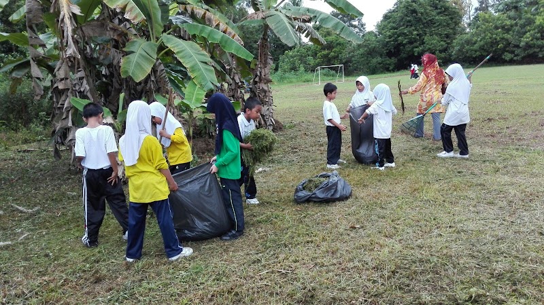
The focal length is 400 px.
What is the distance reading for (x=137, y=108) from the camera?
3.55 m

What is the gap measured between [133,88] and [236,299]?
5446mm

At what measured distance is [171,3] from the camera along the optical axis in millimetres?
9102

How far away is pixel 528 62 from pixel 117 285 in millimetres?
40070

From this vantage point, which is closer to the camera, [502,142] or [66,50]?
[66,50]

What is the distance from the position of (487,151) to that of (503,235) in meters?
3.92

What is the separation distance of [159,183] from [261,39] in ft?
24.3

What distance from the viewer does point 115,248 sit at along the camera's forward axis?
4.30 m

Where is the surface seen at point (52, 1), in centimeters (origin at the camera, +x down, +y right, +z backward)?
(-237, -344, -626)

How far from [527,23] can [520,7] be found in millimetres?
3728

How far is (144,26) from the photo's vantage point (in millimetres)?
7438

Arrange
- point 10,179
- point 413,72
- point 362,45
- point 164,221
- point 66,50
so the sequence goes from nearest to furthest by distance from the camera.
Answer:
1. point 164,221
2. point 66,50
3. point 10,179
4. point 413,72
5. point 362,45

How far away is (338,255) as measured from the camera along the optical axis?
3.78m

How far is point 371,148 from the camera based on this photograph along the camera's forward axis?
23.1 feet

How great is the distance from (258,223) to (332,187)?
1.16 m

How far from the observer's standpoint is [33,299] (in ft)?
11.2

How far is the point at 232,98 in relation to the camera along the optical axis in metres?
10.2

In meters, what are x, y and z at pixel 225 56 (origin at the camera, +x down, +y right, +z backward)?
(-2.05, -0.99, -8.47)

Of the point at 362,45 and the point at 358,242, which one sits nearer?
the point at 358,242

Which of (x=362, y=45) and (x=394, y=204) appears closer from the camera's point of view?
(x=394, y=204)

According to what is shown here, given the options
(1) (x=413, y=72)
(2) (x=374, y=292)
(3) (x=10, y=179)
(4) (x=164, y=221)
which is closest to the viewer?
(2) (x=374, y=292)

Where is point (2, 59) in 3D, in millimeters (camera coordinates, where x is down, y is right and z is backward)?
(-3171, -9178, -13602)

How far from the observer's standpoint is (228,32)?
734 centimetres
